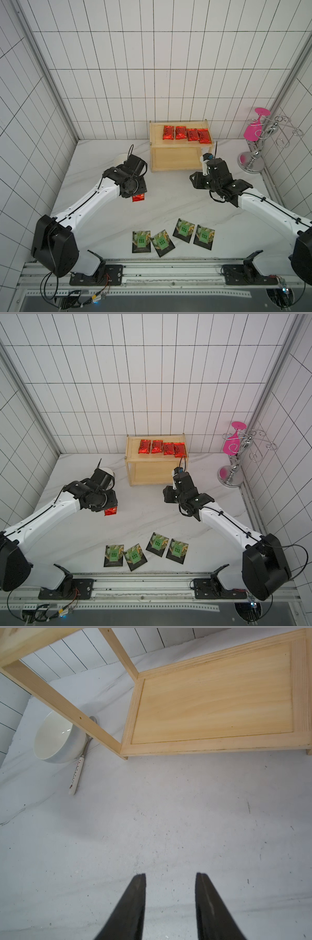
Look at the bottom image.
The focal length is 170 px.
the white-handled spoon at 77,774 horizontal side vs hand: left
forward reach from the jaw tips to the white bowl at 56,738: 34.5 cm
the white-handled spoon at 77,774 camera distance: 38.7 cm
